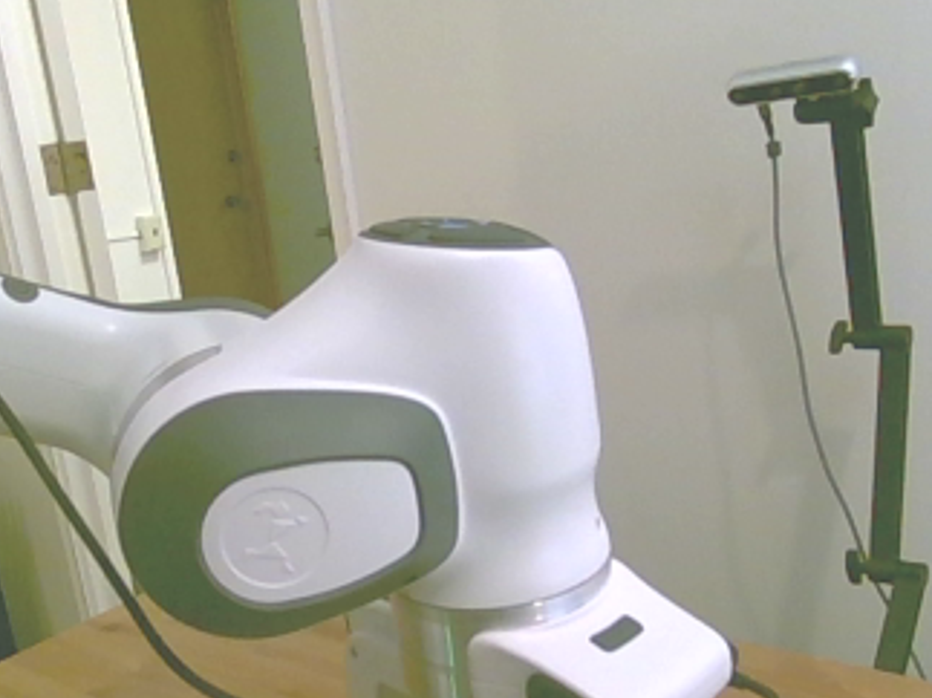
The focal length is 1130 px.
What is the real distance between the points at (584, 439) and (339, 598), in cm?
10.3
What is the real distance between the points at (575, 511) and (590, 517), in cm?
1.1
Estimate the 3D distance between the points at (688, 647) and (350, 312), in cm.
16.7
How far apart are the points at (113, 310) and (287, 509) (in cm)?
15.4
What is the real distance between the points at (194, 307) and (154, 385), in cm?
9.0
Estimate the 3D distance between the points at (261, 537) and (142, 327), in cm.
14.0
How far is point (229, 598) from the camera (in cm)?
35.4
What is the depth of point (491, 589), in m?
0.40
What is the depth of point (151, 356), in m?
0.43
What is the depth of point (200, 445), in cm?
34.7
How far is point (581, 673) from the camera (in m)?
0.38
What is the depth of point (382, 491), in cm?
35.7
